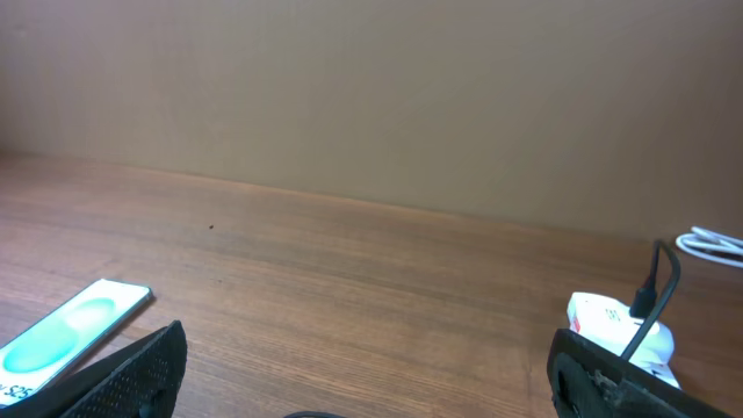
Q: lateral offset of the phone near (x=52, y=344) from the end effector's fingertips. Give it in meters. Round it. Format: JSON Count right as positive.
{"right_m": -0.28}
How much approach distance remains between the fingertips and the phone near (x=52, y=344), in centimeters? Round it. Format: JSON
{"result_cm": 17}
